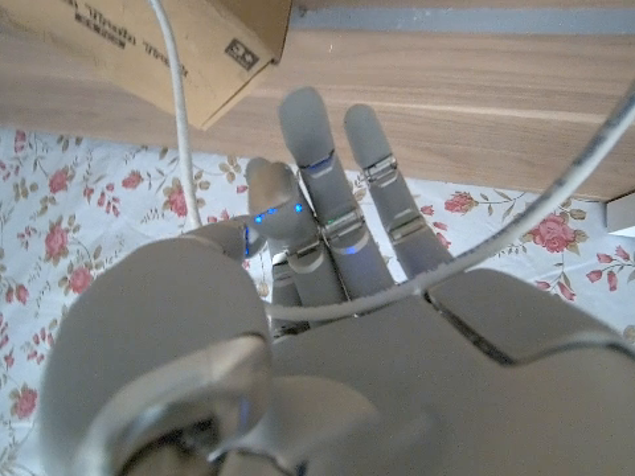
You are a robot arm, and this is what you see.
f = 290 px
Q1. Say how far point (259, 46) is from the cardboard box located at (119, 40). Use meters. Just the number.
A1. 0.107

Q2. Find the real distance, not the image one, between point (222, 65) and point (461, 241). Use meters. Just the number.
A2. 0.383

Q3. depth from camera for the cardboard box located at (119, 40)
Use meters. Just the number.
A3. 0.210

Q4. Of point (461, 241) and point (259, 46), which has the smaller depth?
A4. point (259, 46)

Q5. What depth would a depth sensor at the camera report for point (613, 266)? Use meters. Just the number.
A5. 0.426

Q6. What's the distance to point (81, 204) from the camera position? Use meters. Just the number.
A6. 0.564

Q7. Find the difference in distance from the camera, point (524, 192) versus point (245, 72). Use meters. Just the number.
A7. 0.239

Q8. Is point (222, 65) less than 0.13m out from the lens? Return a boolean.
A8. false

